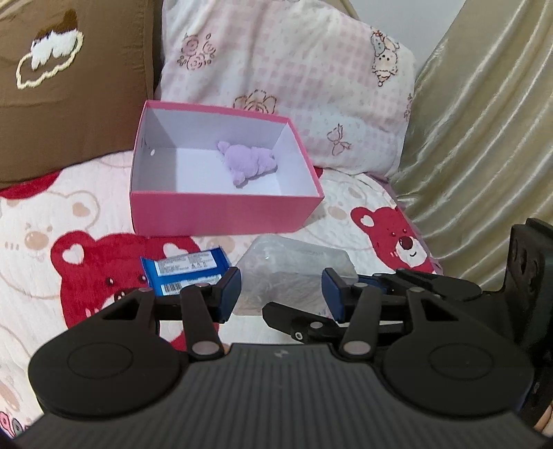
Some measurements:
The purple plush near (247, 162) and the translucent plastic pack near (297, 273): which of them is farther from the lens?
purple plush
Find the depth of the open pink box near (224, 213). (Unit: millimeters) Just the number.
361
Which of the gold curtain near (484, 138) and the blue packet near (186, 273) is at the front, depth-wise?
blue packet
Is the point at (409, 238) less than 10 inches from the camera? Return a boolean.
False
